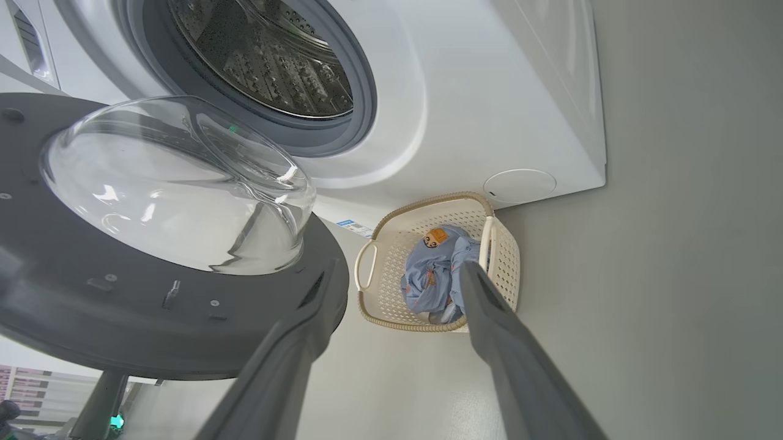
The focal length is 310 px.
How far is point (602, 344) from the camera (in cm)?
38.1
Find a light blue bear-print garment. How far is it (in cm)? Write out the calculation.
Position in the image: (425, 283)
Opposite edges: (417, 313), (444, 225)
Size in pixels = √((444 - 417)² + (313 - 225)²) = 92 px
Physical size ≈ 16.4 cm
Distance = focal length × physical size / size in pixels = 310 × 16.4 / 92 = 55.3 cm
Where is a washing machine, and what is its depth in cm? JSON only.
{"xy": [425, 98], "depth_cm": 34.6}
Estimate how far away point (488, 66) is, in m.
0.290
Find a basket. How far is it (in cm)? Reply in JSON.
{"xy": [460, 209], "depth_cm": 52.4}
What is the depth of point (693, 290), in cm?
33.6
